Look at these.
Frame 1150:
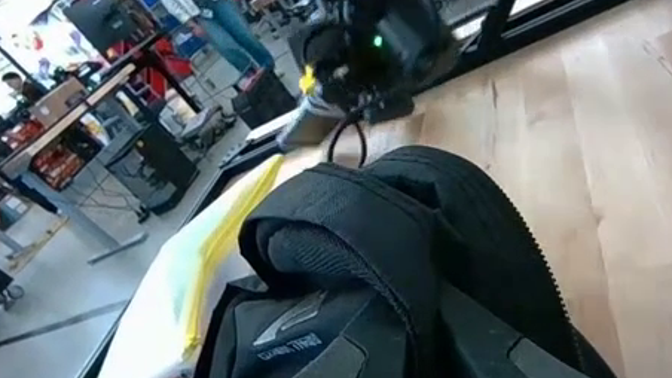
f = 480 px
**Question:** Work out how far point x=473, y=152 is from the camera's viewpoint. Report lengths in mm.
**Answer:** 510 mm

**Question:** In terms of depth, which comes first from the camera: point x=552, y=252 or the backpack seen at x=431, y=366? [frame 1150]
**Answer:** the backpack seen at x=431, y=366

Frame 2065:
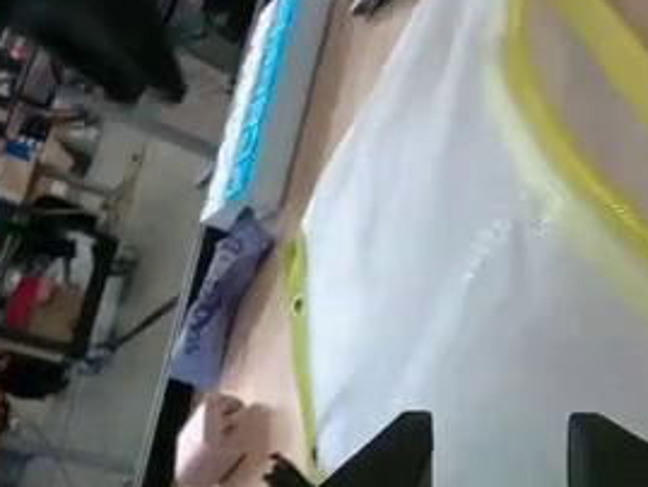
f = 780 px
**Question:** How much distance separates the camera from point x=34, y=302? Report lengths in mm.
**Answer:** 4354 mm

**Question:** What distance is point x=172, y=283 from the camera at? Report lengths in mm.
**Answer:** 4125 mm

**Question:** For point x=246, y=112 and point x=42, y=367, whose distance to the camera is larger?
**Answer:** point x=42, y=367

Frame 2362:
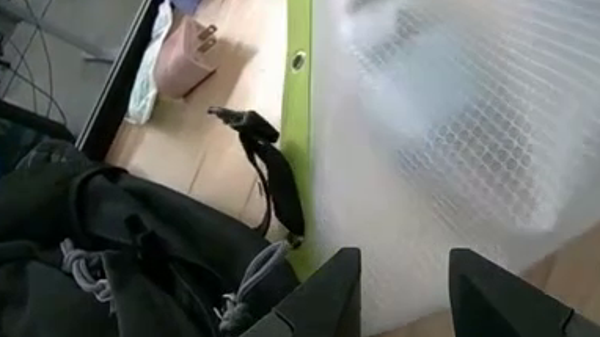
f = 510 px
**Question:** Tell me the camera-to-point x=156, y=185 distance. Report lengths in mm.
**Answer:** 307 mm

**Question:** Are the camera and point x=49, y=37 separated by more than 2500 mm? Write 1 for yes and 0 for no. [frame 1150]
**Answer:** 1

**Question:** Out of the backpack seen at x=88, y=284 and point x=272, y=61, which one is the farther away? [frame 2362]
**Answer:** point x=272, y=61

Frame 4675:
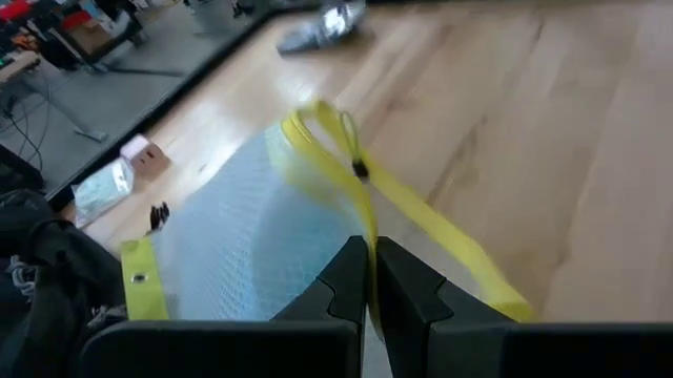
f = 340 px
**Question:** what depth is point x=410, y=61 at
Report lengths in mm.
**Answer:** 410 mm

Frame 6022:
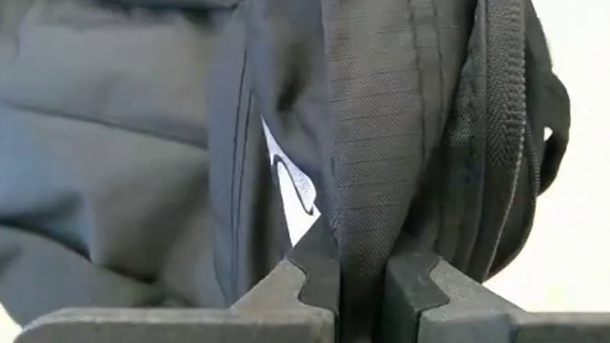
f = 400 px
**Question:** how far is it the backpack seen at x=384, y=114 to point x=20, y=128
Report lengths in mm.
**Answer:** 284 mm

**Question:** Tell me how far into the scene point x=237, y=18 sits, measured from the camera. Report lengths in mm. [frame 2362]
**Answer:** 385 mm

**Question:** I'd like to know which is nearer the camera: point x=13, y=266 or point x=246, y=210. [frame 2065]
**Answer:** point x=246, y=210

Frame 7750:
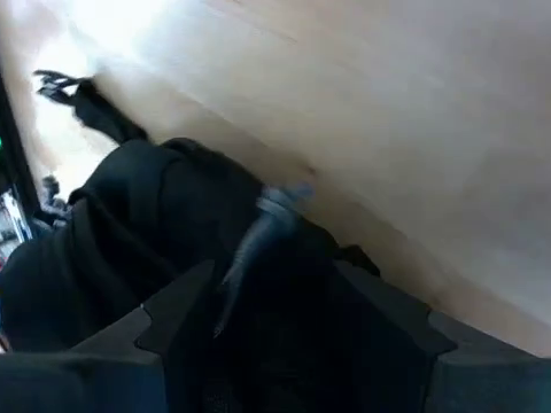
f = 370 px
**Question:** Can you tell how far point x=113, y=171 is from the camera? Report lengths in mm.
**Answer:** 156 mm

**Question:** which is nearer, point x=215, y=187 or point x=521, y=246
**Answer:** point x=521, y=246

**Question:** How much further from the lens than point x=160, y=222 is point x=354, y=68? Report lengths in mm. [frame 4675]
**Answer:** 77 mm

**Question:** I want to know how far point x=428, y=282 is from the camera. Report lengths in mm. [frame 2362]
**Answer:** 187 mm

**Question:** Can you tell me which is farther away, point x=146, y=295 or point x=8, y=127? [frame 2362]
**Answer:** point x=8, y=127

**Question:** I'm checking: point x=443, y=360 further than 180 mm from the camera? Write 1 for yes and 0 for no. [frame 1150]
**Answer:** 0

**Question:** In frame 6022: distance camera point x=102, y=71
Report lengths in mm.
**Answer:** 268 mm

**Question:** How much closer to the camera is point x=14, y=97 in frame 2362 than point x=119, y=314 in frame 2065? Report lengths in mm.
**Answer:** 1550 mm

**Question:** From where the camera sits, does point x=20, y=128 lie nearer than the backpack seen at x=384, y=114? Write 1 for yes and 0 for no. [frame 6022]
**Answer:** 0

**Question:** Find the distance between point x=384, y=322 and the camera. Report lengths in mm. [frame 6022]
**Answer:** 75 mm

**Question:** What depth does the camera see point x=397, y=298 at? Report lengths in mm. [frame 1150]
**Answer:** 85 mm

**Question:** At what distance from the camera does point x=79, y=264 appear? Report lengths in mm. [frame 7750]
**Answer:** 139 mm

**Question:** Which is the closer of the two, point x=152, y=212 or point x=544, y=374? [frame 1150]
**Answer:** point x=544, y=374

